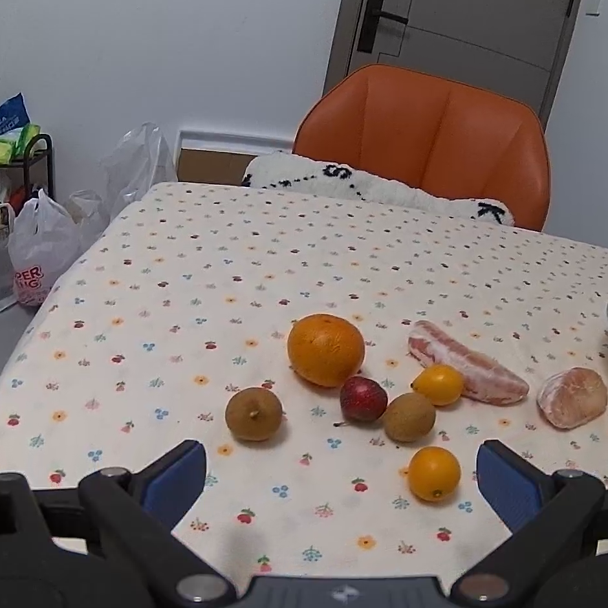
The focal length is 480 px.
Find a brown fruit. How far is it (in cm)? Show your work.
Pixel: (253, 412)
Opposite edges: (225, 414), (282, 414)
Size in the image = 282 - 225 = 57 px
True size: about 2.7 cm
Depth = focal length * true size / size in the image = 480 * 2.7 / 57 = 22.7 cm
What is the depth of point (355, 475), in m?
0.225
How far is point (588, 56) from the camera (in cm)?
137.6
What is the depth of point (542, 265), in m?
0.507
